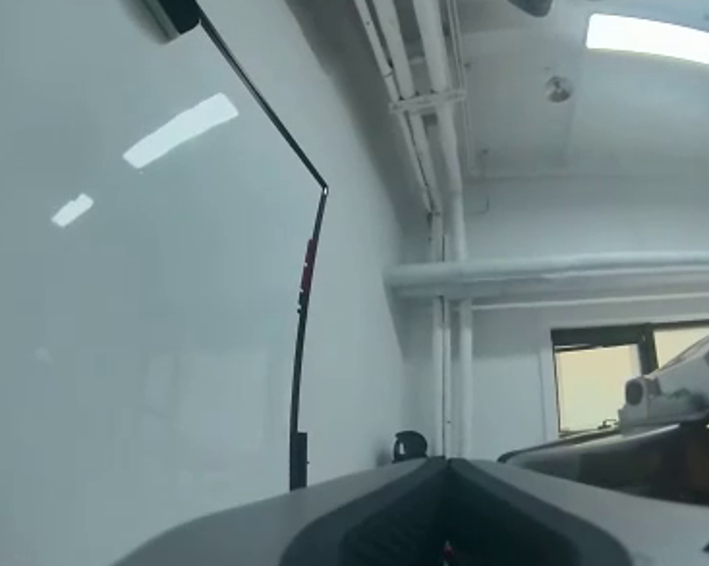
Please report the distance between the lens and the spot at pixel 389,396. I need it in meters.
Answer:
I'd estimate 1.873 m.
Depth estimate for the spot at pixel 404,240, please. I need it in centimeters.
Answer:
243.7 cm or so.
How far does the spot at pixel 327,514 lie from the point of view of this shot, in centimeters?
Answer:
6.3 cm or so.
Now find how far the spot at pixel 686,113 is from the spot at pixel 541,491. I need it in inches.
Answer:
About 129.8 in, straight-line.
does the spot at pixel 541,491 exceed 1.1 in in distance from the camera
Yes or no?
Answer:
Yes.
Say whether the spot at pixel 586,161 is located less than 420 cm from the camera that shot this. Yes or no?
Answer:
Yes.
